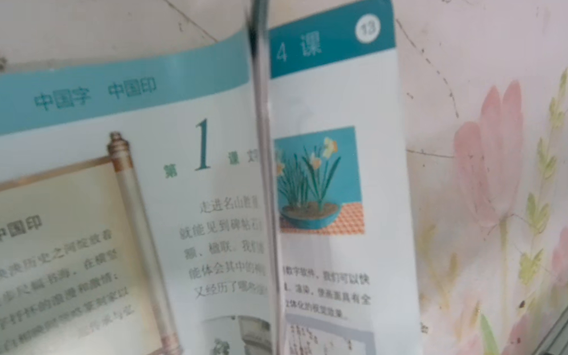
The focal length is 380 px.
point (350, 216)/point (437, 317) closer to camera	point (350, 216)
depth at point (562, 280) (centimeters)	39.0
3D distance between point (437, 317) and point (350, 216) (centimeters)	16.5
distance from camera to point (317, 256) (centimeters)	12.8
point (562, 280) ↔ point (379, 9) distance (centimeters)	41.3
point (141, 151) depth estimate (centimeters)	12.0
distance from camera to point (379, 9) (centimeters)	10.5
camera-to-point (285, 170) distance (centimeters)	12.8
